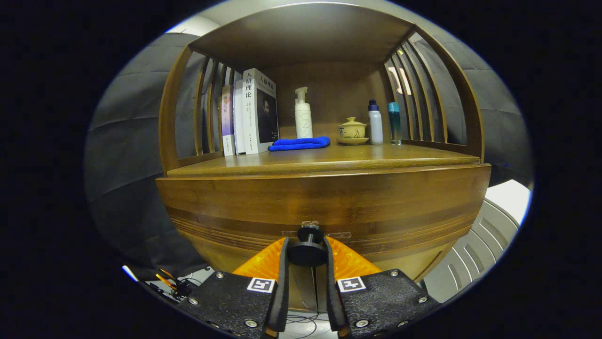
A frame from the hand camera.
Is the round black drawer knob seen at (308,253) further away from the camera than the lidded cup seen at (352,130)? nope
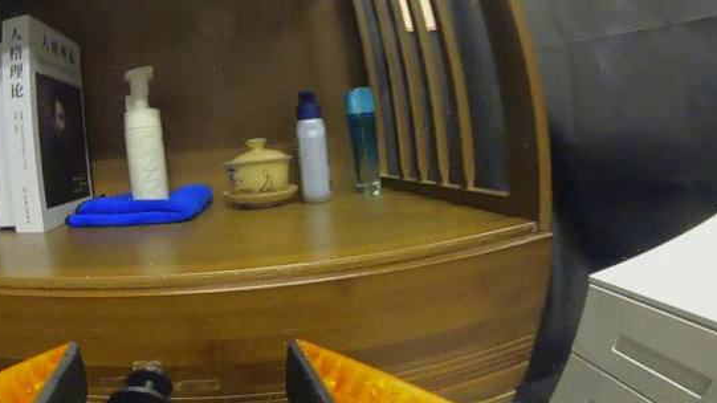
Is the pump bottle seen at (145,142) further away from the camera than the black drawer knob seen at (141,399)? yep
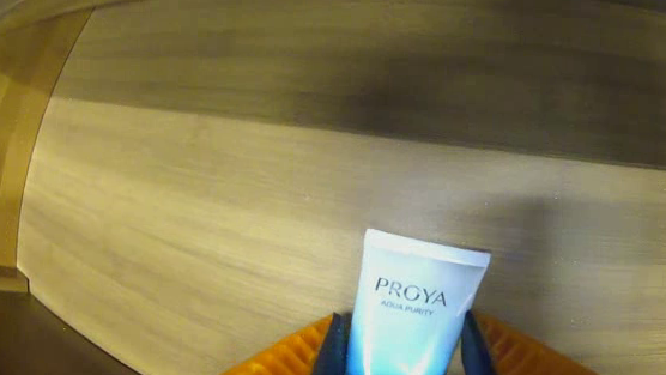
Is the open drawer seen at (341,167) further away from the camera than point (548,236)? yep
